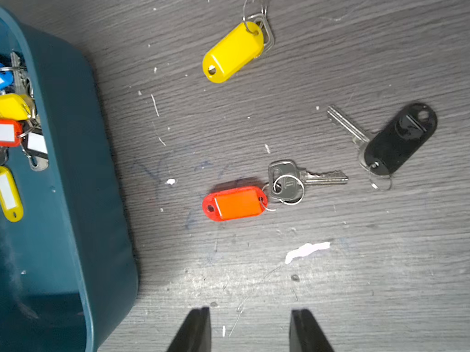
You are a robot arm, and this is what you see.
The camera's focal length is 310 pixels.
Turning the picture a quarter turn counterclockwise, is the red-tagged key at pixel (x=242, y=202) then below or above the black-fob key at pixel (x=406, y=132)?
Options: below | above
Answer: below
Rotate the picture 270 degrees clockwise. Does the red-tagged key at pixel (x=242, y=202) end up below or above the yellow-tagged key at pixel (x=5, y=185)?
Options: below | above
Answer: above
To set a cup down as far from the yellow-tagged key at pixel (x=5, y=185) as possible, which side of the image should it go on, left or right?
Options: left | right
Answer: right
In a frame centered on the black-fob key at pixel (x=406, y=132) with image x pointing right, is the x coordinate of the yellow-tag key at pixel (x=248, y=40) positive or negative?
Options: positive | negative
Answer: negative
